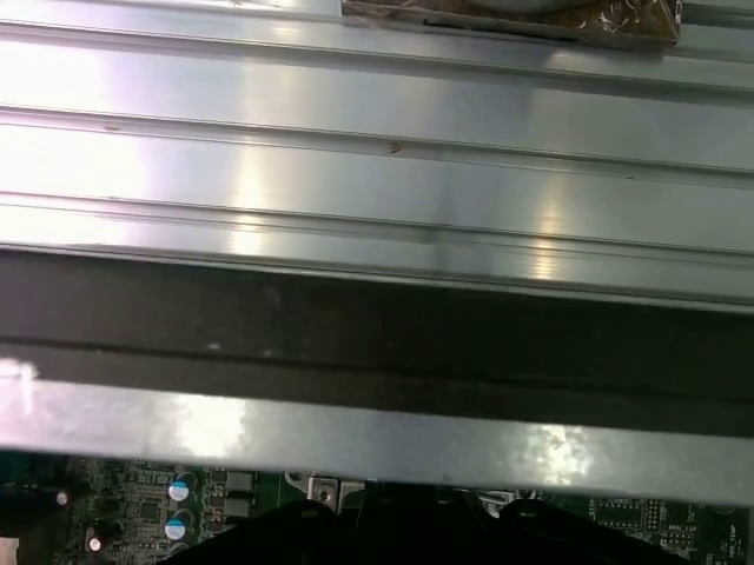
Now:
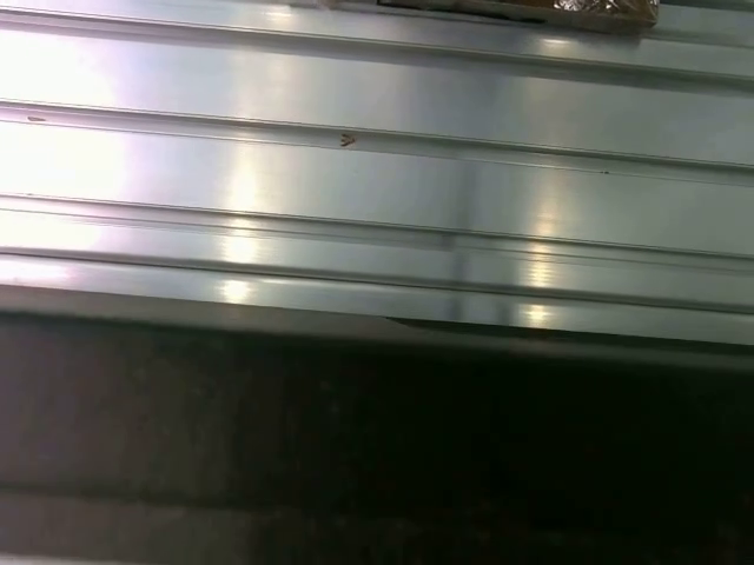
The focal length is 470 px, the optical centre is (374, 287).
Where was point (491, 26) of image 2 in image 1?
[523, 43]
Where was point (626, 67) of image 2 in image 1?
[648, 82]
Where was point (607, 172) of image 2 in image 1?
[628, 180]
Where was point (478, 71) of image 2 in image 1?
[510, 85]
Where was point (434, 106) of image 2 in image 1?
[468, 117]
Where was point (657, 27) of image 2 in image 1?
[679, 46]
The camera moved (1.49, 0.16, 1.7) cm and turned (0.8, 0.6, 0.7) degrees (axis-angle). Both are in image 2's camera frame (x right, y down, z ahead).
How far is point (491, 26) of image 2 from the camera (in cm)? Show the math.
Match in image 1: (523, 43)
Lens distortion: small
With the camera's turn undone = (523, 43) rotated by (-0.8, -0.6, -0.7) degrees = (514, 50)
Disparity in y = 50 − 26 = 24 px
Pixels from centre = 50 − 287 = -237 px
Depth = (focal length × move down − pixels from centre × move ahead) ÷ disparity = (470 × 0.16 − (-237) × 1.7) ÷ 24 = (75.2 − (-402.9)) ÷ 24 = 478.1 ÷ 24 = 19.9 cm
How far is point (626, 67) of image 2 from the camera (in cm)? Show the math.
Match in image 1: (648, 82)
Lens distortion: small
With the camera's turn undone = (648, 82) rotated by (-0.8, -0.6, -0.7) degrees = (637, 88)
Disparity in y = 88 − 67 = 21 px
Pixels from centre = 88 − 287 = -199 px
Depth = (focal length × move down − pixels from centre × move ahead) ÷ disparity = (470 × 0.16 − (-199) × 1.7) ÷ 21 = (75.2 − (-338.3)) ÷ 21 = 413.5 ÷ 21 = 19.7 cm
